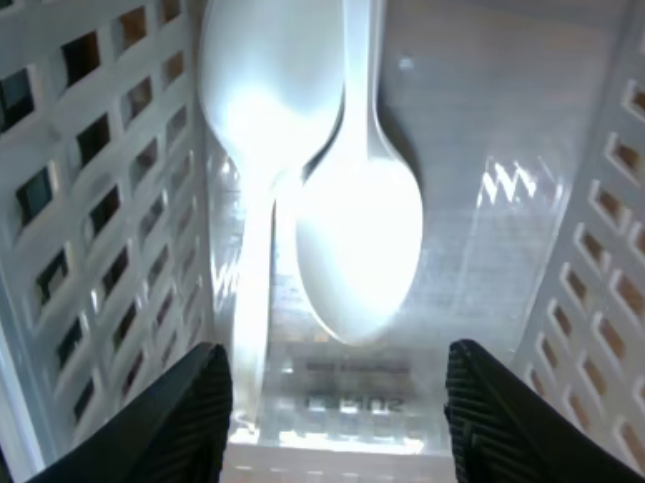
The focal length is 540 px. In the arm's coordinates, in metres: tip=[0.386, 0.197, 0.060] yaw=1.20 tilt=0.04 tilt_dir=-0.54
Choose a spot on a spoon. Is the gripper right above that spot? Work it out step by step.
Spoon: at (361, 200)
Going straight down, the gripper lands at: (331, 215)
Gap right in the image: about 0.008 m
Gap up in the image: about 0.004 m
Image right, in the arm's axes = (cos(yaw), sin(yaw)) = (cos(1.20), sin(1.20)) = (0.362, 0.932)
Image up, in the arm's axes = (-sin(yaw), cos(yaw)) = (-0.932, 0.362)
Move = gap right * image right + gap up * image up = 0.008 * (0.362, 0.932) + 0.004 * (-0.932, 0.362) = (-0.001, 0.009) m
New position = tip + move = (0.386, 0.197) + (-0.001, 0.009) = (0.385, 0.206) m
Length of the move = sqrt((-0.001)^2 + 0.009^2) = 0.009 m
Lined up (within 0.02 m)? 0.009 < 0.02, so yes
